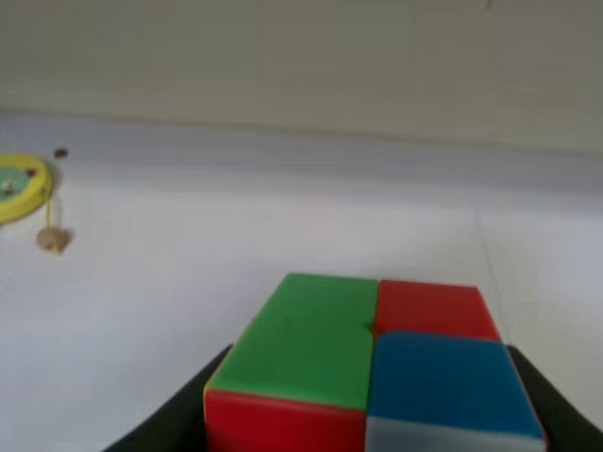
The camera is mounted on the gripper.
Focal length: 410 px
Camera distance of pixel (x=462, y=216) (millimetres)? 260 millimeters
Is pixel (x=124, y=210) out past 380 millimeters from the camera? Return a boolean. False
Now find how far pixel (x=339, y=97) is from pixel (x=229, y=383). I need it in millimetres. 246 millimeters
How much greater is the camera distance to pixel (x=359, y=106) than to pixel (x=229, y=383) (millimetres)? 218 millimeters
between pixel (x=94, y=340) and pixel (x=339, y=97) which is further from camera Pixel (x=339, y=97)
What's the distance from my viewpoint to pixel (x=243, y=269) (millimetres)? 227 millimeters
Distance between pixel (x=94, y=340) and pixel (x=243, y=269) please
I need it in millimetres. 76 millimeters
